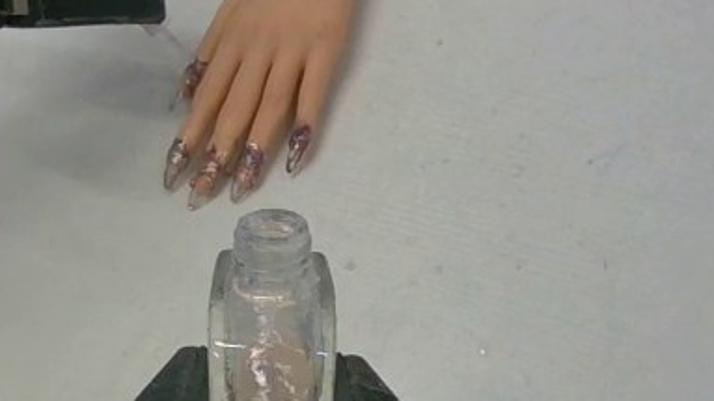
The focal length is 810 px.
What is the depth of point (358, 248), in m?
0.41
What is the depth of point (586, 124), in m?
0.41
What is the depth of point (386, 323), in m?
0.39
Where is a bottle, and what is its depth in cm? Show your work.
Pixel: (271, 301)
Edges: (209, 352), (336, 352)
Span in the image = 336 - 209 = 127 px
Real span ≈ 2.0 cm
Depth = focal length · real span / span in the image = 810 · 2.0 / 127 = 12.8 cm
